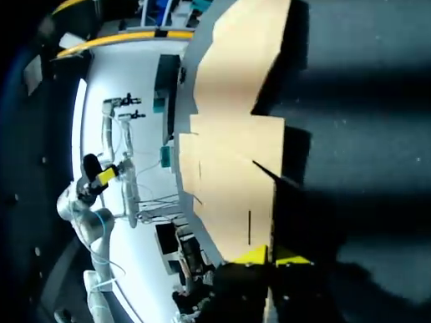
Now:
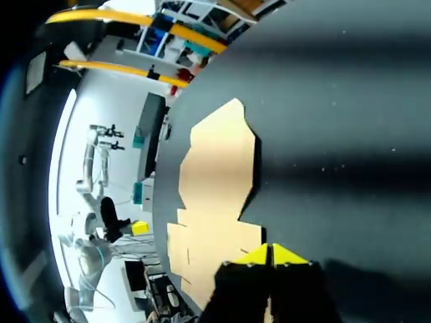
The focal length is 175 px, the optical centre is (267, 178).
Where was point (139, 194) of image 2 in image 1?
[166, 157]
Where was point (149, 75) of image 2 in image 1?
[156, 34]
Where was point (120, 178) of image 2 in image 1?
[145, 145]
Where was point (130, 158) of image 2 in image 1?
[153, 125]
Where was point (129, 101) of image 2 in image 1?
[143, 71]
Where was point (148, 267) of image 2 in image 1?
[179, 228]
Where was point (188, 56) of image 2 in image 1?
[198, 18]
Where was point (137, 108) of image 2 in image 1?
[153, 75]
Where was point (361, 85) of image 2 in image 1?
out of view
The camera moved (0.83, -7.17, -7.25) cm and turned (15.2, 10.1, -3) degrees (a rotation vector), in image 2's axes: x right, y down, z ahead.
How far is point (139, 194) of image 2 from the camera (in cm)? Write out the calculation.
Same point in image 1: (166, 157)
Lens distortion: too large to triangulate
Depth ≈ 219.6 cm
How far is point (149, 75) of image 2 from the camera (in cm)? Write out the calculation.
Same point in image 1: (156, 34)
Lens distortion: too large to triangulate
Depth ≈ 68.4 cm
